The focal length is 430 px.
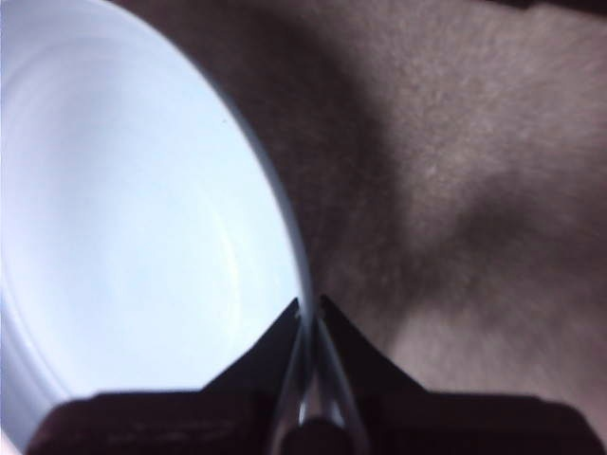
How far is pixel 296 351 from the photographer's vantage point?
0.097 m

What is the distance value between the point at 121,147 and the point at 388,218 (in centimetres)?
11.3

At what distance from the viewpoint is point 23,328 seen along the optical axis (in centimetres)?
22.1

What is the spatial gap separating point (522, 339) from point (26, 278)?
224mm

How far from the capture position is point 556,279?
4.90 inches

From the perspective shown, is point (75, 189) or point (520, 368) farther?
point (75, 189)

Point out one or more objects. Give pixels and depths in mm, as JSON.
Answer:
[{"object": "blue plate", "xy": [124, 218], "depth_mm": 187}]

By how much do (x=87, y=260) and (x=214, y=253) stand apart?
2.93 inches

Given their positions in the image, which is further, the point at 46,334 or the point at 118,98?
the point at 46,334

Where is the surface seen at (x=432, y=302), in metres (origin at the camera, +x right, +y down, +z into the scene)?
(0.040, 0.026, 0.142)

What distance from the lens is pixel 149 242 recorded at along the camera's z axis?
183 millimetres

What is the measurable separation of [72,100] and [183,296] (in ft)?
0.306

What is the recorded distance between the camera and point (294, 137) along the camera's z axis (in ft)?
0.529

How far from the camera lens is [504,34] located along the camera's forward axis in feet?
0.407

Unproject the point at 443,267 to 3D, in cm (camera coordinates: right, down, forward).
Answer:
(4.3, 1.4, 13.9)

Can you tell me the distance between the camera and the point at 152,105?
0.165 meters

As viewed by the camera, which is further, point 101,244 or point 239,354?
point 101,244

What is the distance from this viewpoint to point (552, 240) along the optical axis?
0.124 meters
